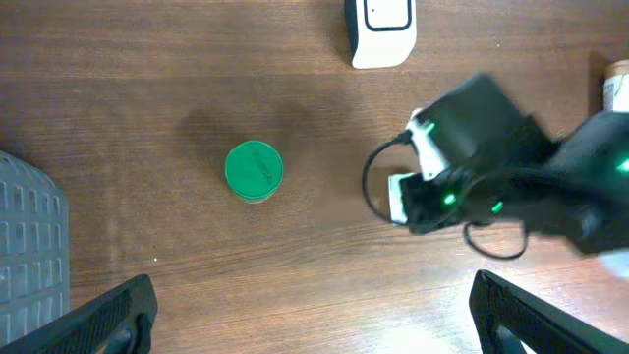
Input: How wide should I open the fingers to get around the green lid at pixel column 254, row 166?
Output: 0.064 metres
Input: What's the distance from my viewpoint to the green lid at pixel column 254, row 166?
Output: 0.363 metres
